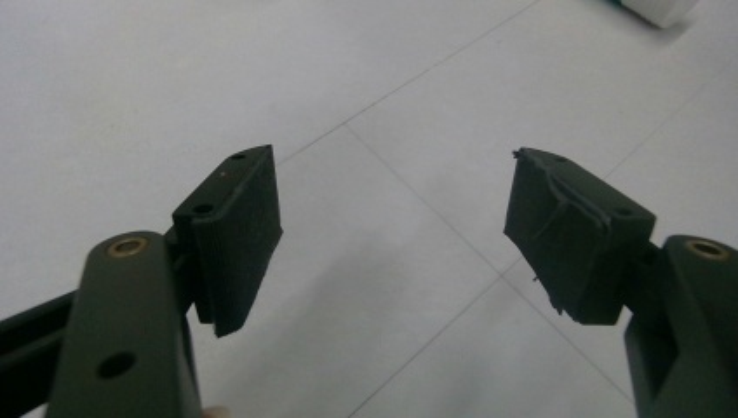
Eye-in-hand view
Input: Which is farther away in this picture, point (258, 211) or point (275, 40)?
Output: Point (275, 40)
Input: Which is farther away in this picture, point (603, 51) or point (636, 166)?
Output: Point (603, 51)
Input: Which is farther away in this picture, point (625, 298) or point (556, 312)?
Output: Point (556, 312)
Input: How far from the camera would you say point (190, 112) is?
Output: ~6.9 in
